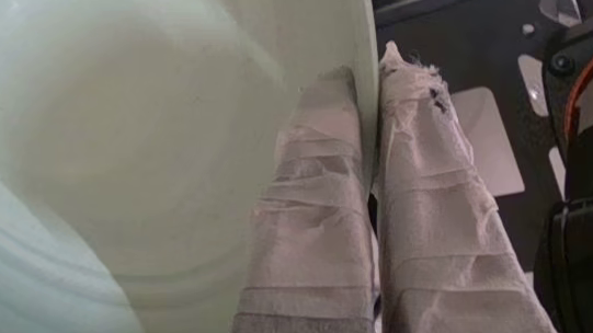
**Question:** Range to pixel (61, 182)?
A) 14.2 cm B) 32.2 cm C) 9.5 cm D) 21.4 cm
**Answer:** D

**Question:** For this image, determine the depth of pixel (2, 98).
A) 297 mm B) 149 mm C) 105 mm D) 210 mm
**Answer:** D

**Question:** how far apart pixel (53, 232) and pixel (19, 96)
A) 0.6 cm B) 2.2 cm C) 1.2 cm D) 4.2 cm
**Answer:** D

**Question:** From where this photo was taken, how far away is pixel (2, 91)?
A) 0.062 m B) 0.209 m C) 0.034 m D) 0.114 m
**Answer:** B

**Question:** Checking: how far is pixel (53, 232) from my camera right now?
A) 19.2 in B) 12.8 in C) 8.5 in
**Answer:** C

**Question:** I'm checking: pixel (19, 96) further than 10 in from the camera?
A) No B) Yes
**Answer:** A

